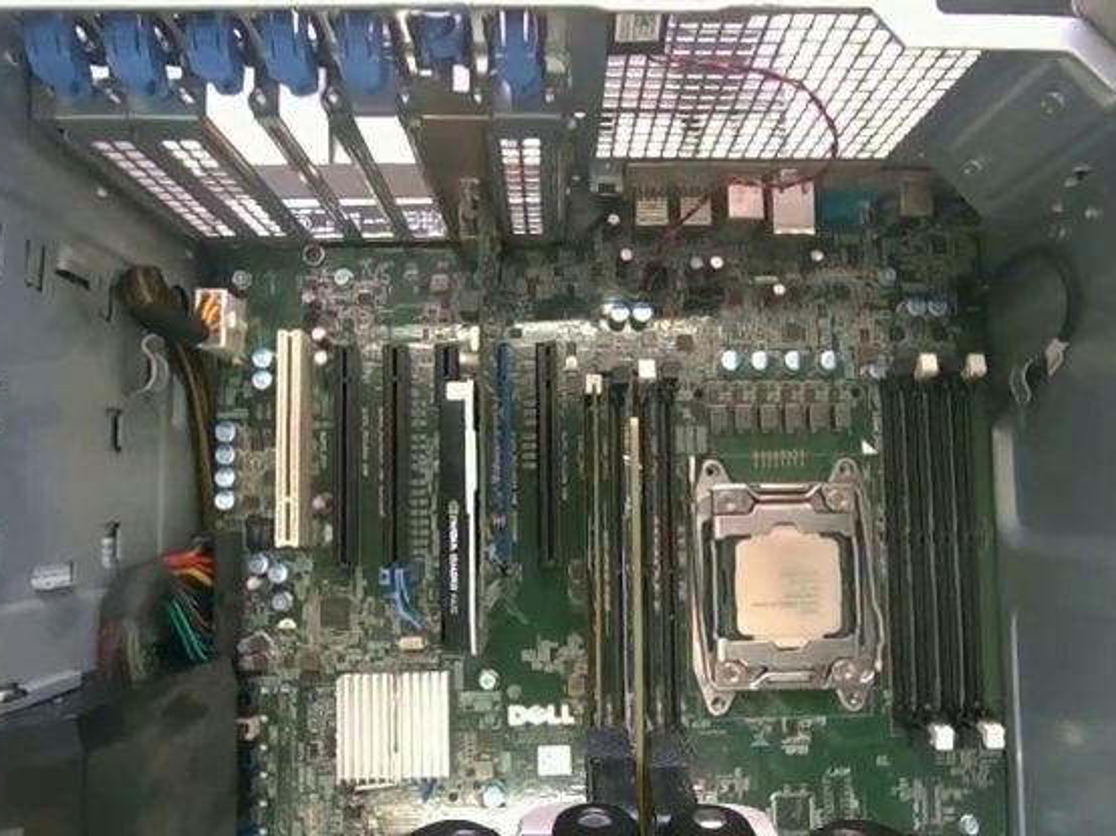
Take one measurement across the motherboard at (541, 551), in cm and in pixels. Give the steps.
Real size: about 30.4 cm
Edges: (245, 565), (989, 531)
Apparent size = sqrt((989 - 245)^2 + (565 - 531)^2) = 745 px
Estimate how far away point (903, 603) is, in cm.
32.7
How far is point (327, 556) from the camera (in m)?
0.32
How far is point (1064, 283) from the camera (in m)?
0.28
